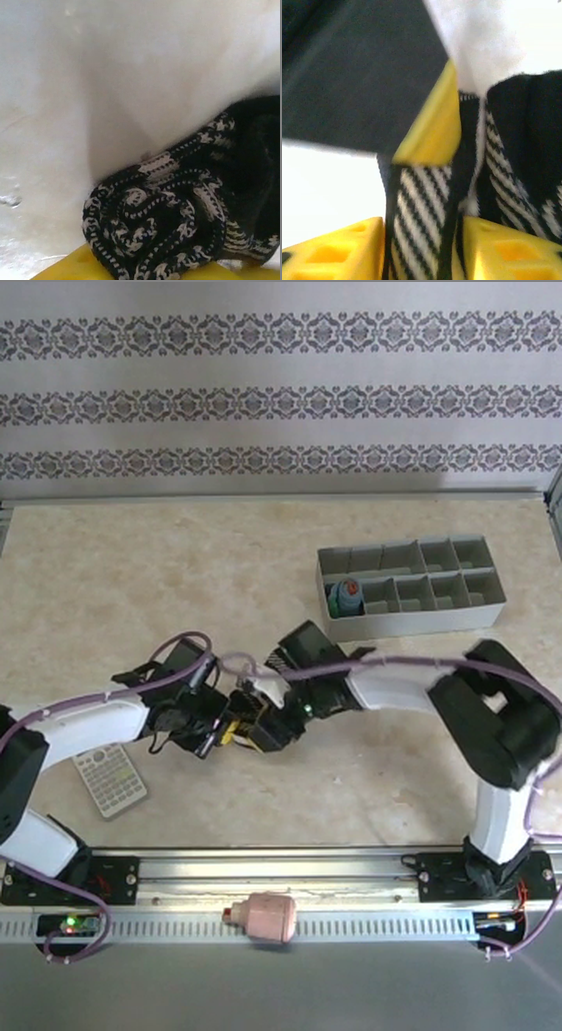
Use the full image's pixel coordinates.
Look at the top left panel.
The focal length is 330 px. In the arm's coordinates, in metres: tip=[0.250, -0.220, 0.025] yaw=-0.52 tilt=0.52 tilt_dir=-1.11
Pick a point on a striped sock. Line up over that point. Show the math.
Striped sock: pixel (156, 208)
Spot straight below the gripper: (116, 224)
Gap right in the picture ≈ 0.005 m
Gap up in the picture ≈ 0.024 m
Picture right, in the arm's axes = (cos(yaw), sin(yaw)) = (cos(-0.52), sin(-0.52)) = (0.868, -0.497)
Picture up, in the arm's axes = (-sin(yaw), cos(yaw)) = (0.497, 0.868)
Move = gap right · picture right + gap up · picture up = 0.005 · (0.868, -0.497) + 0.024 · (0.497, 0.868) = (0.016, 0.018) m
Target = tip + move = (0.250, -0.220) + (0.016, 0.018) = (0.266, -0.202) m
Distance to move = √(0.016² + 0.018²) = 0.024 m
Lined up already (within 0.02 m)? 0.024 ≥ 0.02, so no
